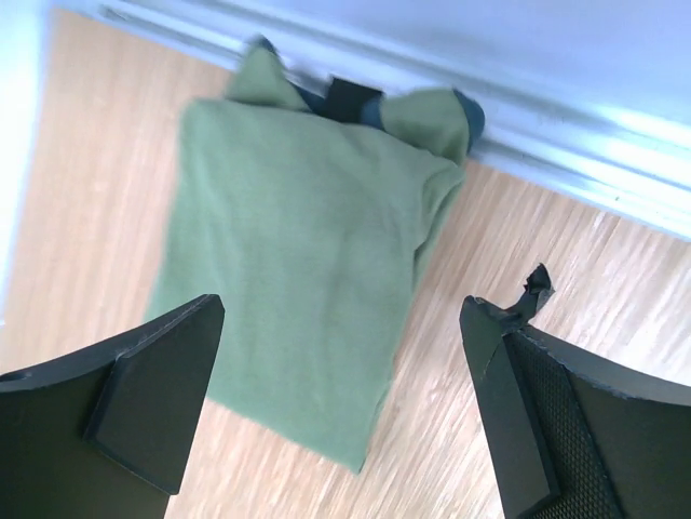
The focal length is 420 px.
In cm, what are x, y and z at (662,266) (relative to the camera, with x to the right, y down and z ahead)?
(16.9, 0.4, 22.4)

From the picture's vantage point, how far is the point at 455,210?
26.3cm

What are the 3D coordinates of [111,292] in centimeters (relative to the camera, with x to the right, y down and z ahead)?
(-21.4, 3.0, 38.2)

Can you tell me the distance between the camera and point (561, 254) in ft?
0.795

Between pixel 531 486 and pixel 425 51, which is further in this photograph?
pixel 425 51

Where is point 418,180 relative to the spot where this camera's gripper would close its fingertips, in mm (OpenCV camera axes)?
(42, -62, 85)

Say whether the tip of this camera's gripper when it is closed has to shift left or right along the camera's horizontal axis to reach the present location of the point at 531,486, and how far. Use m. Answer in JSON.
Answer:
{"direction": "right", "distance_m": 0.045}

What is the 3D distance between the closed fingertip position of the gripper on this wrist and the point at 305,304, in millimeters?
120

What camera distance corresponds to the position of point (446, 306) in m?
0.270

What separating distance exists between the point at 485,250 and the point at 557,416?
18.2 centimetres

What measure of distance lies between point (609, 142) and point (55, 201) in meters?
0.456

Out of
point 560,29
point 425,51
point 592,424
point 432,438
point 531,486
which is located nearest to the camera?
point 592,424

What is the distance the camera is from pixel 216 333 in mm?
146

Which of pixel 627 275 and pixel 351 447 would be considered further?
pixel 351 447

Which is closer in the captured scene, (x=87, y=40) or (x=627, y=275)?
(x=627, y=275)

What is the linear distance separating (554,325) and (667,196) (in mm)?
91

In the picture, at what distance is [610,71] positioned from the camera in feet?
0.716

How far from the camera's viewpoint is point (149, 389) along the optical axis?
0.097 metres

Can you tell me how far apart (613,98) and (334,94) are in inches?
6.21

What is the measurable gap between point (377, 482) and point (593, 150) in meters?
0.258

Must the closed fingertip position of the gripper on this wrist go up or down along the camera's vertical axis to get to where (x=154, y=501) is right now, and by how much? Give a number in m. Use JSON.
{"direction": "down", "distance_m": 0.041}

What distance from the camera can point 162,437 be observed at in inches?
4.12

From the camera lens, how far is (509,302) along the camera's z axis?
255 millimetres

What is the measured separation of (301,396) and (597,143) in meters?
0.231

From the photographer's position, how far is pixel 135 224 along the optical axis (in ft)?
1.193

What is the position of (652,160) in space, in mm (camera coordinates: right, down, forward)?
(163, -52, 223)

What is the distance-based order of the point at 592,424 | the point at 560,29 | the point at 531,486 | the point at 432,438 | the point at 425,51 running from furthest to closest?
the point at 432,438
the point at 425,51
the point at 560,29
the point at 531,486
the point at 592,424
